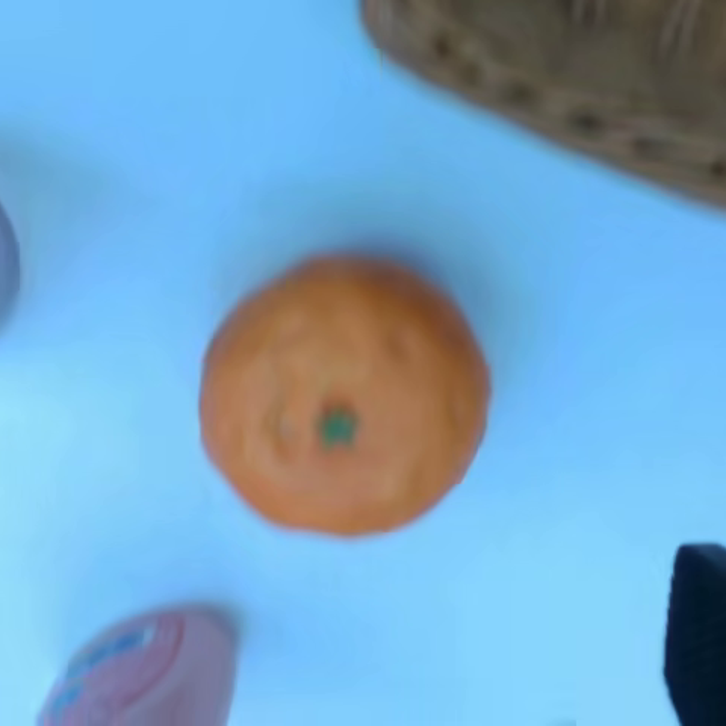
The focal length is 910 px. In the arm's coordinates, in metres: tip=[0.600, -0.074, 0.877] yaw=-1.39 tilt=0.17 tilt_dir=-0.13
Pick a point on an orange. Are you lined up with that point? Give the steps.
Orange: pixel (345, 394)
Where the gripper would land: (282, 416)
Error right in the picture ≈ 0.014 m
Error up in the picture ≈ 0.006 m
Picture right, in the arm's axes = (cos(yaw), sin(yaw)) = (cos(-1.39), sin(-1.39)) = (0.180, -0.984)
Picture up, in the arm's axes = (-sin(yaw), cos(yaw)) = (0.984, 0.180)
Move = error right * picture right + error up * picture up = 0.014 * (0.180, -0.984) + 0.006 * (0.984, 0.180) = (0.008, -0.013) m
New position = tip + move = (0.600, -0.074) + (0.008, -0.013) = (0.608, -0.087) m
Distance to move = sqrt(0.008^2 + (-0.013)^2) = 0.015 m
Lined up (within 0.02 m)? 0.015 < 0.02, so yes
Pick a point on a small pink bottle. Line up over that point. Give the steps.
Small pink bottle: pixel (142, 666)
Where the gripper would land: (282, 416)
Error right in the picture ≈ -0.037 m
Error up in the picture ≈ -0.079 m
Picture right, in the arm's axes = (cos(yaw), sin(yaw)) = (cos(-1.39), sin(-1.39)) = (0.180, -0.984)
Picture up, in the arm's axes = (-sin(yaw), cos(yaw)) = (0.984, 0.180)
Move = error right * picture right + error up * picture up = -0.037 * (0.180, -0.984) + (-0.079) * (0.984, 0.180) = (-0.084, 0.022) m
New position = tip + move = (0.600, -0.074) + (-0.084, 0.022) = (0.516, -0.052) m
Distance to move = sqrt((-0.084)^2 + 0.022^2) = 0.087 m
Already lined up (within 0.02 m)? 0.087 >= 0.02, so no
